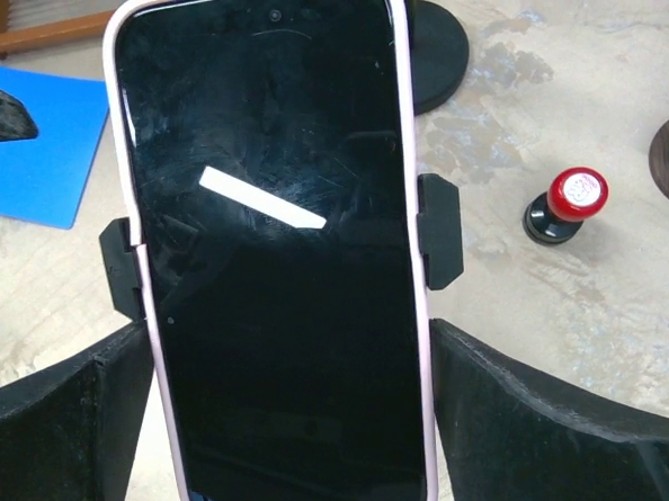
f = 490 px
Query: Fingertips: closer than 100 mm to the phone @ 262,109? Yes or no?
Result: Yes.
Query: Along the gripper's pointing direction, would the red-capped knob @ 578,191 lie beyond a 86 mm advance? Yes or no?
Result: Yes.
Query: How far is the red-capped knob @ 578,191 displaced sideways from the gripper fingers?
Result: Best guess: 191 mm right.
